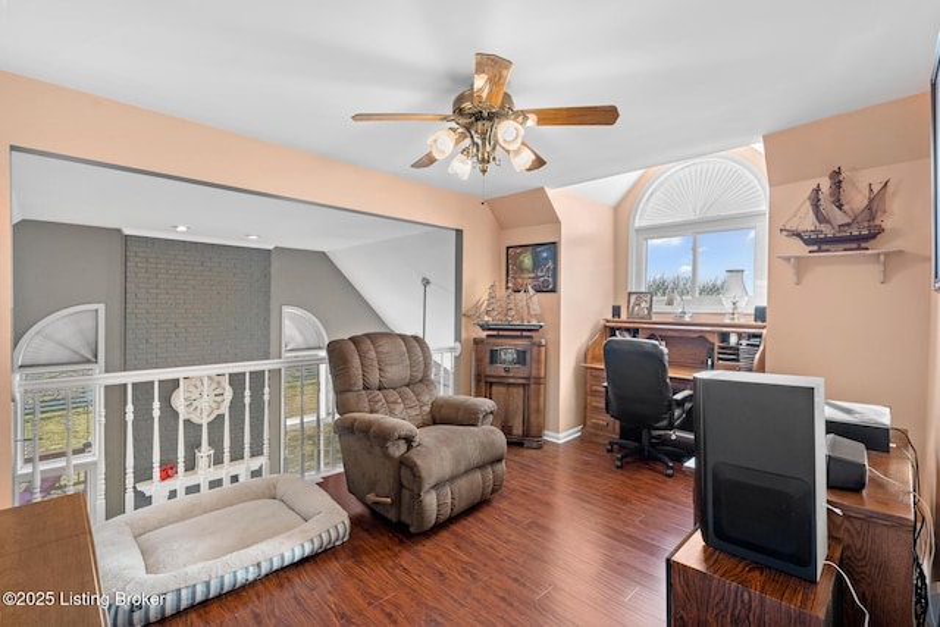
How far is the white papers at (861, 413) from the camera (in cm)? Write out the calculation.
Endpoints: (824, 409), (891, 417)
Real size: about 28.6 cm
Size in pixels = sqrt((891 - 824)^2 + (417 - 409)^2) = 67 px
Focal length: about 410 px
Depth = focal length * real size / size in pixels = 410 * 28.6 / 67 = 175.0 cm
